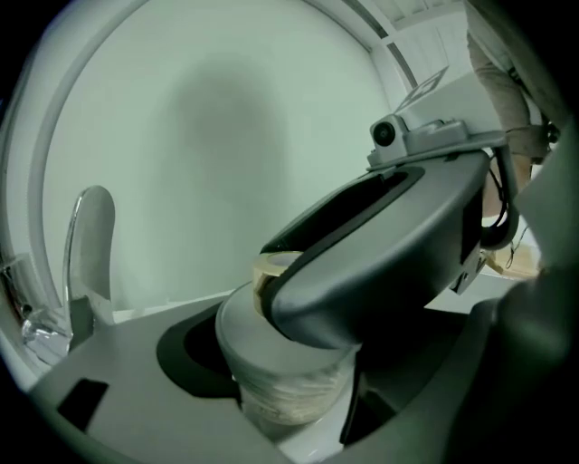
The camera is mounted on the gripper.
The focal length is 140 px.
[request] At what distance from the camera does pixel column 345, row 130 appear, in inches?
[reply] Somewhere near 15.9 inches.
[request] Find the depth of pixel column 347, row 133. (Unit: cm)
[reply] The depth is 41.1 centimetres.
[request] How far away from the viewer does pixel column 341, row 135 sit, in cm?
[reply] The camera is 39.7 centimetres from pixel column 341, row 135.
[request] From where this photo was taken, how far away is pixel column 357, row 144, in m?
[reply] 0.449 metres.
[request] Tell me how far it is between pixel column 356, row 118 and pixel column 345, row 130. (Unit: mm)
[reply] Around 145 millimetres, point to point.
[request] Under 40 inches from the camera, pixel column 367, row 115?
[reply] Yes.
